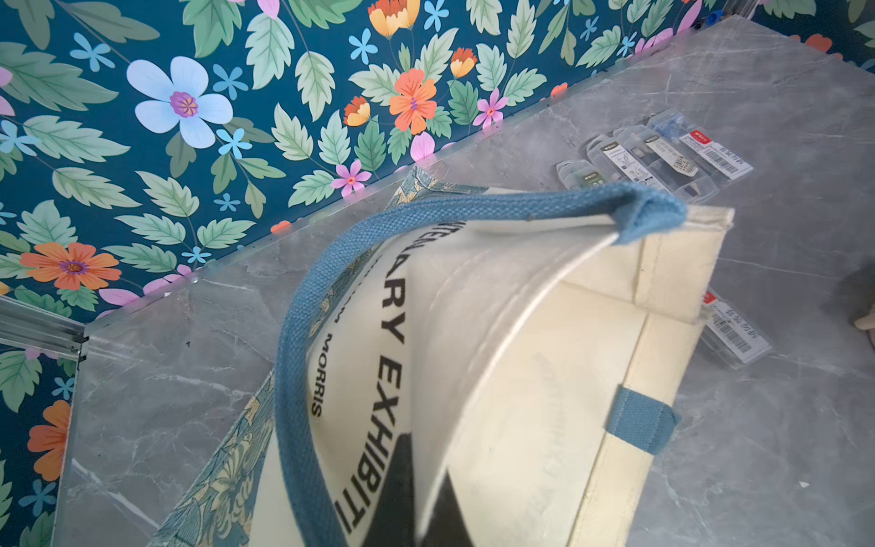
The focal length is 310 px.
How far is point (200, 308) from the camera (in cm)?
43.4
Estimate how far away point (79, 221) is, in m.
0.364
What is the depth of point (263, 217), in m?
0.459
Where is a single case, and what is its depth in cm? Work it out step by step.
Pixel: (732, 326)
Opposite edges: (711, 351), (742, 316)
Size in pixels = √((742 - 711)² + (351 - 316)²) = 47 px
Actual size ≈ 4.9 cm
Distance from the camera = focal length · actual size / size in pixels = 310 · 4.9 / 47 = 32.3 cm
